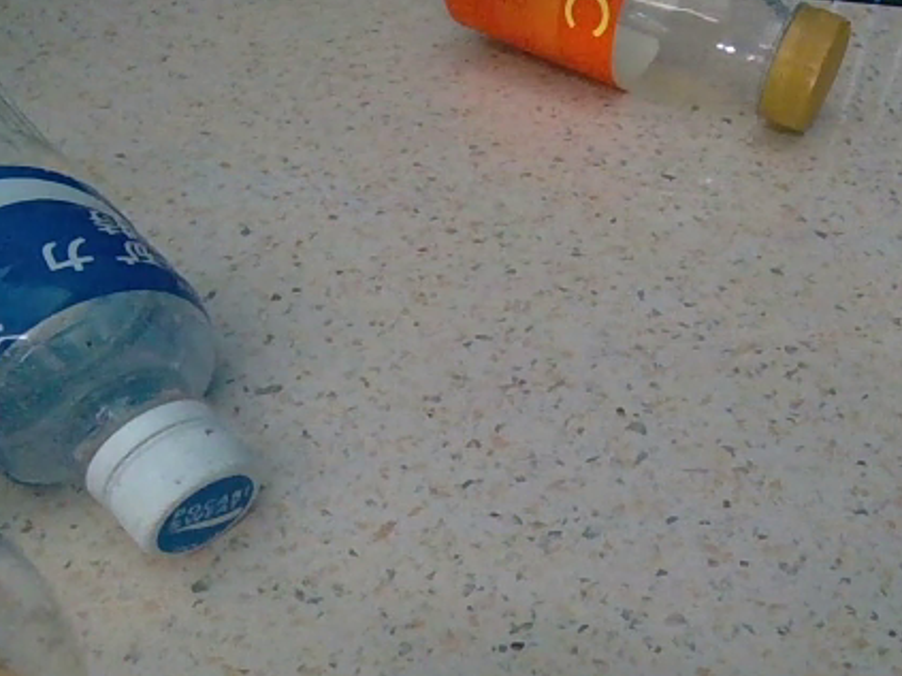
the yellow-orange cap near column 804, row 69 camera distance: 29 centimeters.
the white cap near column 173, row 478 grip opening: 3 centimeters.
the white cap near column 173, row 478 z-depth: 18 centimeters.
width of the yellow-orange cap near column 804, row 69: 2 centimeters.
